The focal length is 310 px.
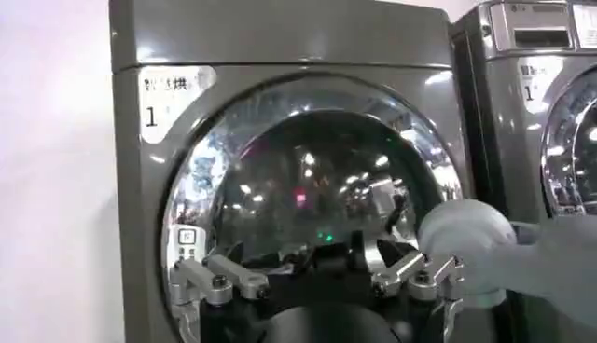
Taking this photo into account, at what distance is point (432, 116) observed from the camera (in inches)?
25.19

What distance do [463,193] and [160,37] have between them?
0.662 m

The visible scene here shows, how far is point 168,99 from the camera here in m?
0.533

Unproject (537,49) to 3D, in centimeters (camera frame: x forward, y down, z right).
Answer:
(67.7, -27.8, 52.8)

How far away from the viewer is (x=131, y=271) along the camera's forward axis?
52.8 cm

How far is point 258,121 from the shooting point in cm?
55.0

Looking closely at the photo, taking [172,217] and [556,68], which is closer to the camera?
[172,217]

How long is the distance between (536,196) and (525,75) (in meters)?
0.262

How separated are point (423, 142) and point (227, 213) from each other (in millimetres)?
402

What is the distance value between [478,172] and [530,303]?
28.3 centimetres

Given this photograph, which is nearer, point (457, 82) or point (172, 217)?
point (172, 217)

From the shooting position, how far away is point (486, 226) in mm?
305

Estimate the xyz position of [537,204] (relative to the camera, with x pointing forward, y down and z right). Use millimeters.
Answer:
(608, 58, 475)

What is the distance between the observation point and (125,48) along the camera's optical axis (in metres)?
0.541

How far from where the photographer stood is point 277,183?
56.8cm

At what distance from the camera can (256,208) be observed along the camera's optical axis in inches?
21.86

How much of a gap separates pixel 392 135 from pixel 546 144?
1.107 feet

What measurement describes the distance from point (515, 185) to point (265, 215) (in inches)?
20.36

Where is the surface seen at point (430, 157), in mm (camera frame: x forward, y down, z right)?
(612, -37, 261)

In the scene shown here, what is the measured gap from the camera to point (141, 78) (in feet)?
1.742
